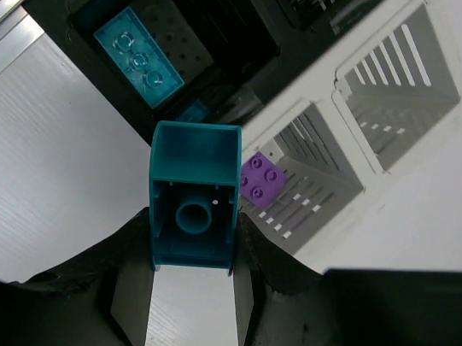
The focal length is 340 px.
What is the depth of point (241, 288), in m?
0.100
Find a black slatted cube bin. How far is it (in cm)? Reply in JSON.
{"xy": [96, 82], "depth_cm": 15.6}
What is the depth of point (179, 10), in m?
0.253
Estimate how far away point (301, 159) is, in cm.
28.7
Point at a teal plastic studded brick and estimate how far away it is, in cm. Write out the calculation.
Location: (194, 195)
Endpoints: (191, 266), (196, 123)
Size in the image = sqrt((196 - 191)**2 + (266 - 123)**2) = 143 px
Actual size ~ 5.9 cm
Depth = focal length * actual size / size in the image = 340 * 5.9 / 143 = 14.0 cm
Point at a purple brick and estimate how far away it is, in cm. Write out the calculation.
Location: (261, 181)
Endpoints: (246, 197), (273, 164)
Size in the image = sqrt((273 - 246)**2 + (197 - 164)**2) = 43 px
Actual size ~ 3.1 cm
Depth = focal length * actual size / size in the image = 340 * 3.1 / 43 = 24.5 cm
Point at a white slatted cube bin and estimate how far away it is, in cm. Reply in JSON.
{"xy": [327, 90], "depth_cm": 19.2}
